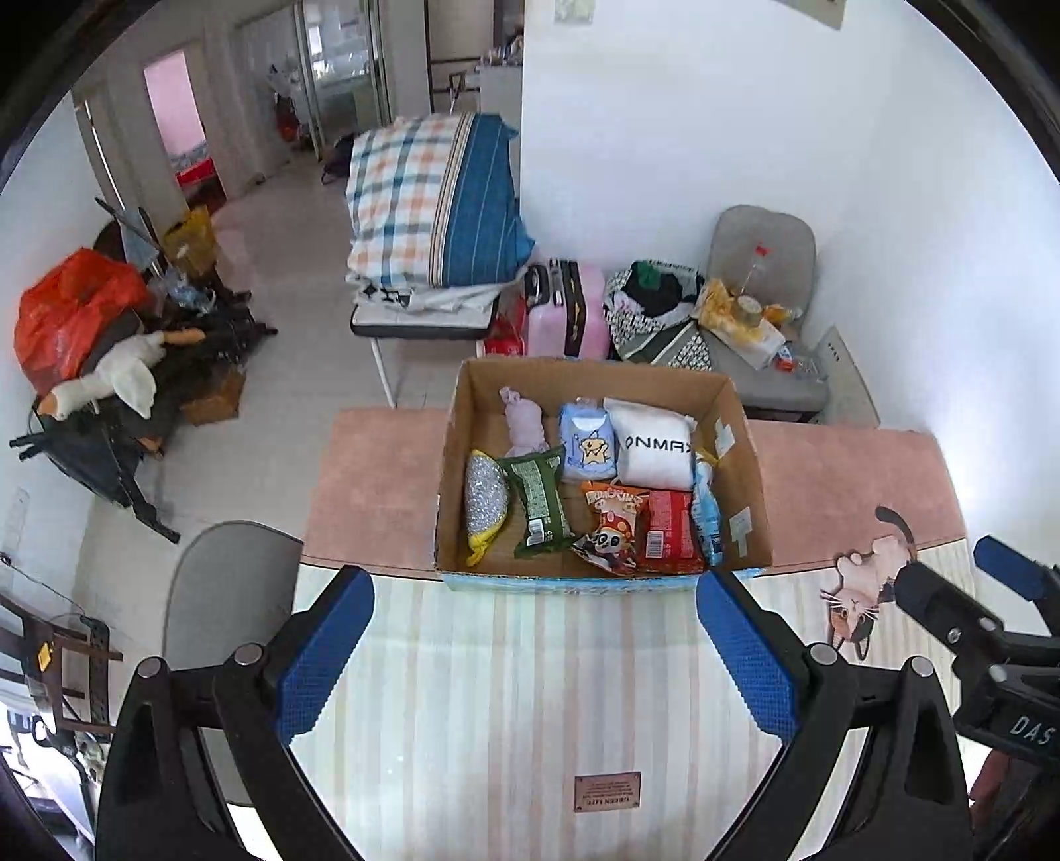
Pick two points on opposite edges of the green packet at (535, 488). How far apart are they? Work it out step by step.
True size: about 10.7 cm
Endpoints: (528, 453), (548, 551)
Size in pixels = sqrt((548 - 528)^2 + (551 - 453)^2) = 100 px
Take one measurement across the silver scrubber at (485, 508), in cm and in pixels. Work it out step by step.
True size: about 4.9 cm
Endpoints: (463, 508), (508, 509)
Size in pixels = sqrt((508 - 463)^2 + (509 - 508)^2) = 45 px
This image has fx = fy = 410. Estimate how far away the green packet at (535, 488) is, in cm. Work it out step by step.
Distance = focal length * true size / size in pixels = 410 * 10.7 / 100 = 43.9 cm
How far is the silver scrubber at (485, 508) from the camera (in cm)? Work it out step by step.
Distance = focal length * true size / size in pixels = 410 * 4.9 / 45 = 44.6 cm
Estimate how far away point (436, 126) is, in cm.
84.8
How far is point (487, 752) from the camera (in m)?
0.33
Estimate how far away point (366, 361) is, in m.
1.47
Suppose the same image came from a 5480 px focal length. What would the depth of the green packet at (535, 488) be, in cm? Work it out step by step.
Distance = focal length * true size / size in pixels = 5480 * 10.7 / 100 = 586.4 cm
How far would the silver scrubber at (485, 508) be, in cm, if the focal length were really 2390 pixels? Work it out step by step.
Distance = focal length * true size / size in pixels = 2390 * 4.9 / 45 = 260.2 cm
